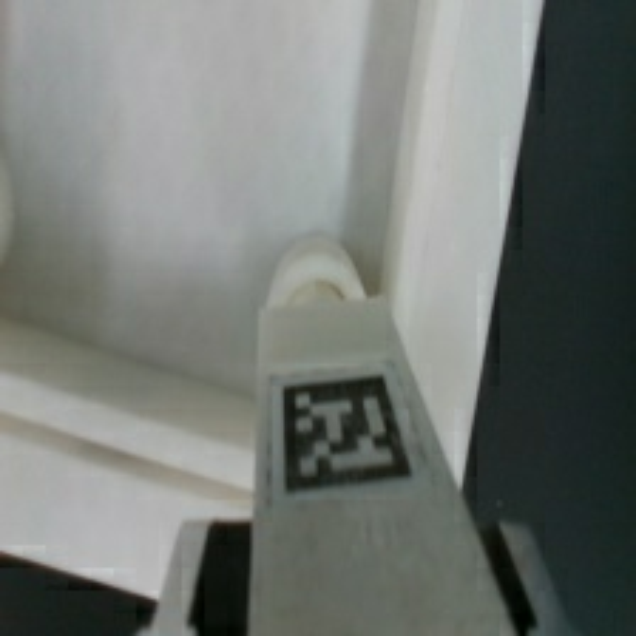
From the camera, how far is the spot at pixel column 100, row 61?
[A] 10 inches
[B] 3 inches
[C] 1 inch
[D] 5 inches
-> D
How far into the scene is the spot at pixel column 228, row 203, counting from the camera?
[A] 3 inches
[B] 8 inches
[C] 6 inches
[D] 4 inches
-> C
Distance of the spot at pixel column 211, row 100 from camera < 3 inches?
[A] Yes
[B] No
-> B
